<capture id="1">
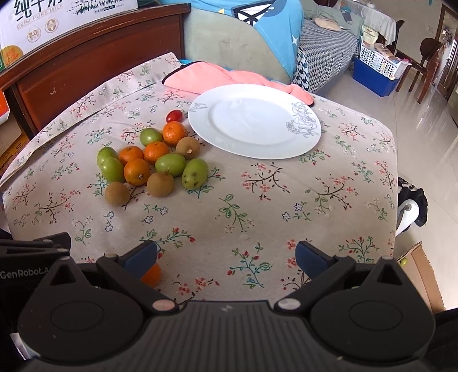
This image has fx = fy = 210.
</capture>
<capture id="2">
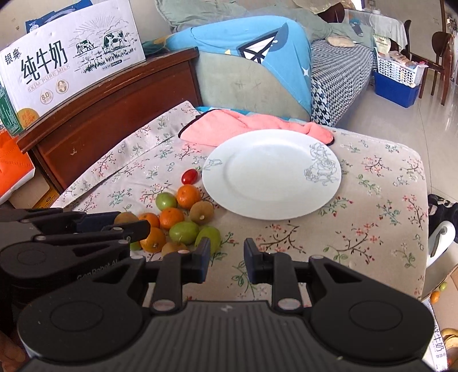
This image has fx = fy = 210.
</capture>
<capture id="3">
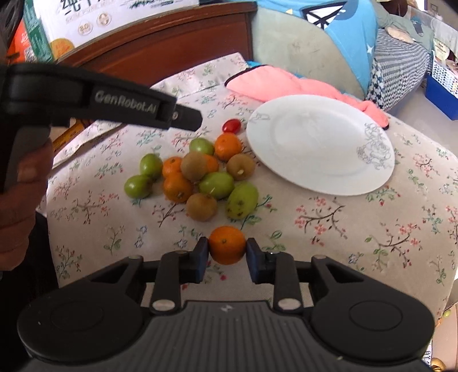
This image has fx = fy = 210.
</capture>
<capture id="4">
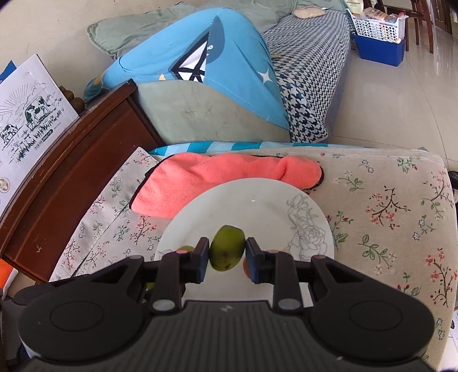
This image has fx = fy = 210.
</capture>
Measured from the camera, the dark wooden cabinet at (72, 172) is 33.4 cm away.
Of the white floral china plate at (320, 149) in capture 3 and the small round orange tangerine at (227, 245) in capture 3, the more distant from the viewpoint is the white floral china plate.
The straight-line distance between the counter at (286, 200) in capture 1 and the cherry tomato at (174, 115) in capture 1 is 20.1 cm.
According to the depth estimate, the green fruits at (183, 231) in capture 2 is 23.3 cm from the camera.
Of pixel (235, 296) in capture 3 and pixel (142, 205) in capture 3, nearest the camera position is pixel (235, 296) in capture 3.
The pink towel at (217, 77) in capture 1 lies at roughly 36.8 cm from the camera.
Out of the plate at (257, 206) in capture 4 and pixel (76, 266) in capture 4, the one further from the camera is pixel (76, 266) in capture 4.
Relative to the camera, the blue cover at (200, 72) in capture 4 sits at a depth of 29.2 cm.
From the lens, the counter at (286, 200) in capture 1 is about 23.0 cm away.
